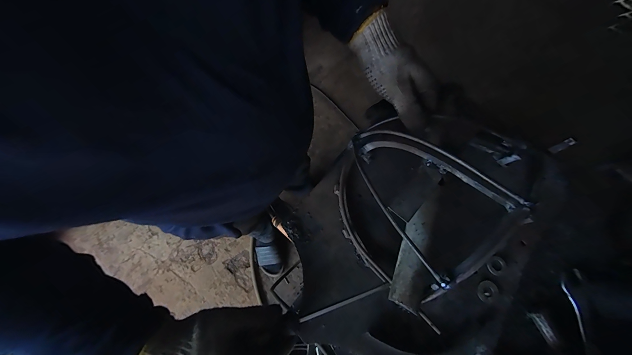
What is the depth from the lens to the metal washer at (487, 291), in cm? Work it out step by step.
Edges: (487, 280), (487, 303)
Actual size across the line of sight ≈ 3.0 cm
Size in the image = 303 - 280 = 23 px
Focal length ≈ 270 px
Depth = focal length × actual size / size in the image = 270 × 3.0 / 23 = 35.2 cm
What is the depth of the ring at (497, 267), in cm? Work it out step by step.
Edges: (489, 259), (503, 272)
Actual size across the line of sight ≈ 2.5 cm
Size in the image = √((503 - 489)² + (272 - 259)²) = 19 px
Depth = focal length × actual size / size in the image = 270 × 2.5 / 19 = 35.5 cm
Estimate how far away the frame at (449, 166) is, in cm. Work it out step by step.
Edges: (369, 127), (445, 292)
Actual size across the line of sight ≈ 21.3 cm
Size in the image = √((445 - 369)² + (292 - 127)²) = 182 px
Depth = focal length × actual size / size in the image = 270 × 21.3 / 182 = 31.6 cm
